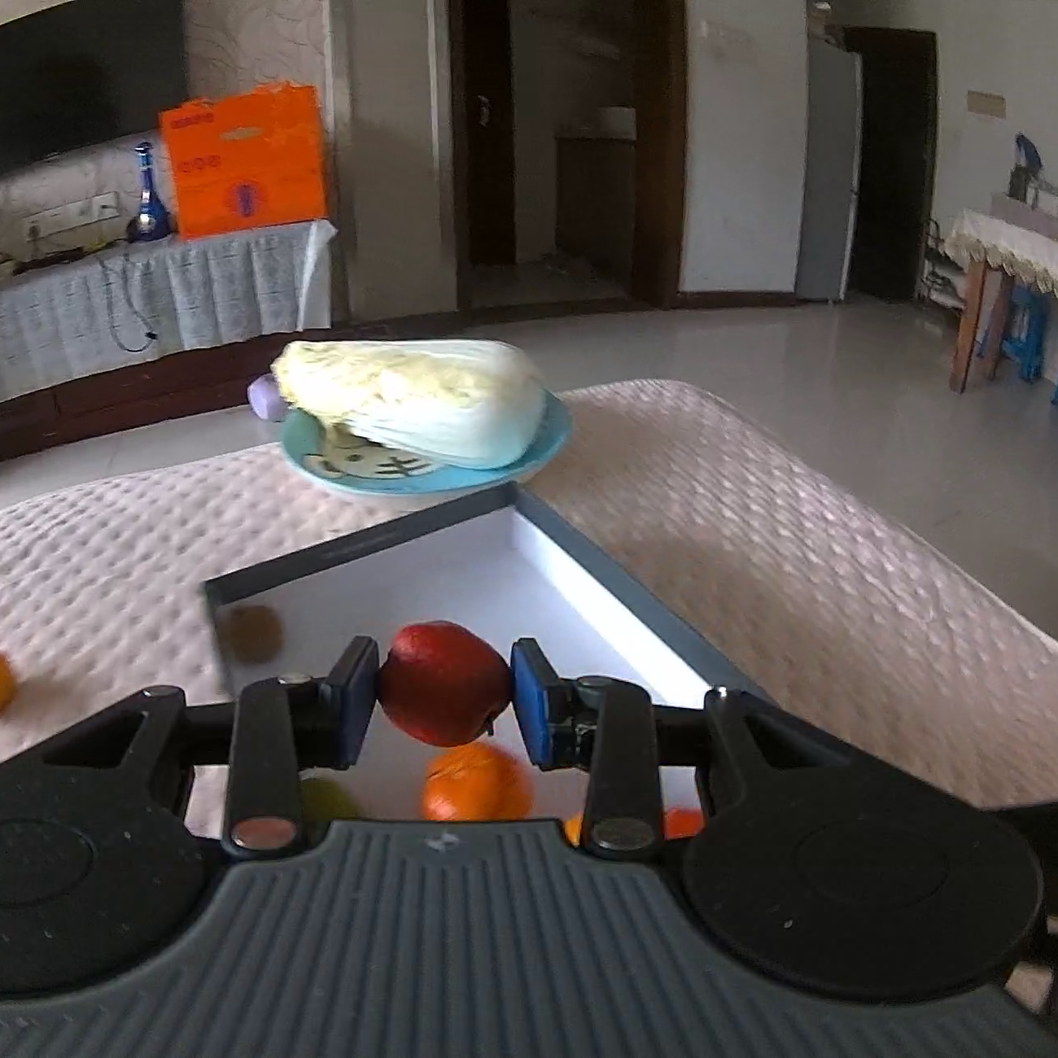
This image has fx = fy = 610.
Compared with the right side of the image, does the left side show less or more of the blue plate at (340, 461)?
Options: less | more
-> more
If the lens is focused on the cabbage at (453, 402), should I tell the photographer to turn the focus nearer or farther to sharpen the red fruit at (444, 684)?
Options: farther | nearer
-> nearer
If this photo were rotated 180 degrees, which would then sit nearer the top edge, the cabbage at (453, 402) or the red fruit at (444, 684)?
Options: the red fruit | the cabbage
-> the red fruit
